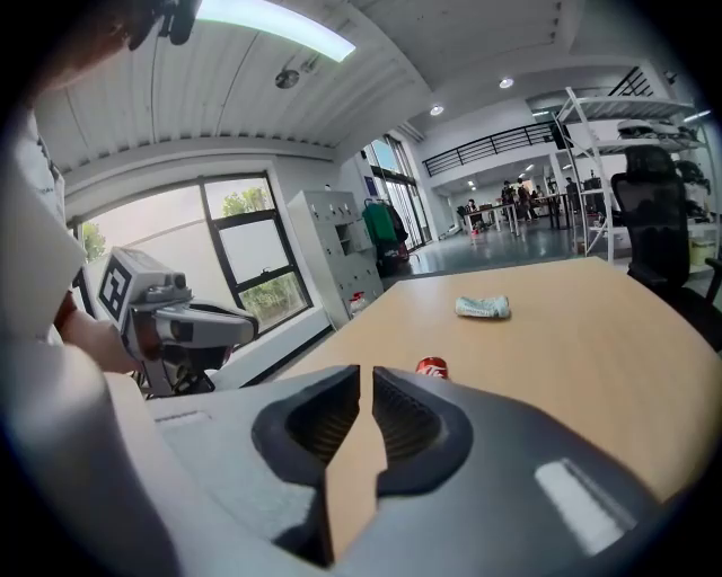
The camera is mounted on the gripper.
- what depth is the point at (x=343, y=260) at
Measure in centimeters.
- 210 cm
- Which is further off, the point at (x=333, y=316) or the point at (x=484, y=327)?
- the point at (x=333, y=316)
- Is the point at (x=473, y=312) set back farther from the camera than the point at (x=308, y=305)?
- no
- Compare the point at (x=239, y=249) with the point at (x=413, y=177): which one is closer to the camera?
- the point at (x=239, y=249)
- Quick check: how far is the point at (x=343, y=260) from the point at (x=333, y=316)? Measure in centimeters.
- 76 cm
